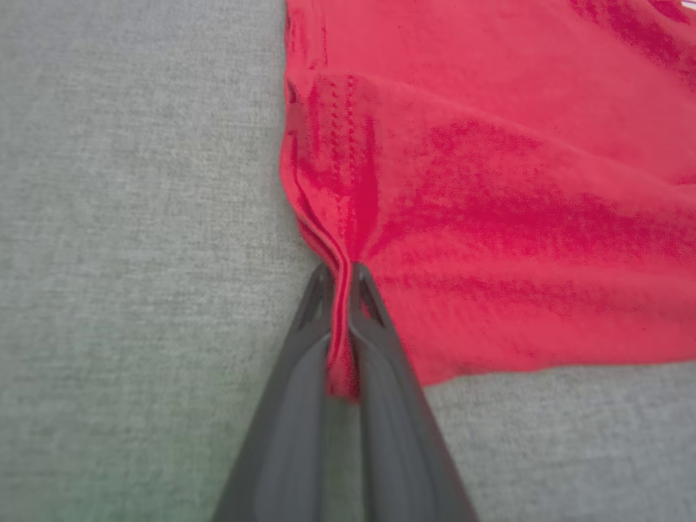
Q1. how far apart the spot at [538, 470] and the spot at [89, 130]
[cm] Tell me briefly.
A1. My estimate is 16.1 cm.

Q2. what's the real distance the spot at [666, 272] to the spot at [91, 460]
[cm] Tell me briefly.
A2. Straight line: 16.9 cm.

Q3. farther from camera: the spot at [89, 130] or the spot at [538, 470]? Tell me briefly.
A3. My answer is the spot at [89, 130].

Q4. Check: the spot at [666, 272] nearer than 23 cm to camera? Write 1 for yes and 0 for no.
A4. 1

Q5. which one is more distant the spot at [523, 363] or the spot at [91, 460]
Tell me briefly.
A5. I think the spot at [523, 363].

